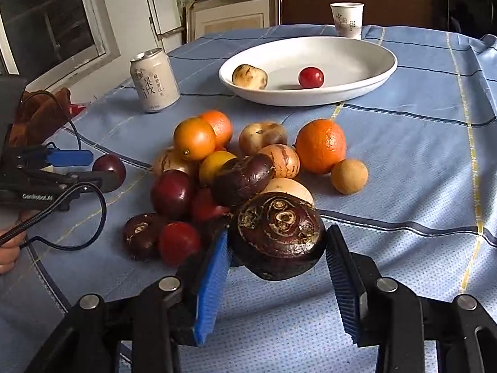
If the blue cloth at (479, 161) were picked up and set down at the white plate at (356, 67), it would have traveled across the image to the left.
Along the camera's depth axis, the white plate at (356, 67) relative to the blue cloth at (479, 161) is farther.
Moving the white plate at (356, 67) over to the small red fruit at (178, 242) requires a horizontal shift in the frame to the left.
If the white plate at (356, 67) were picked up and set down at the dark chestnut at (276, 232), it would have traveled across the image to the left.
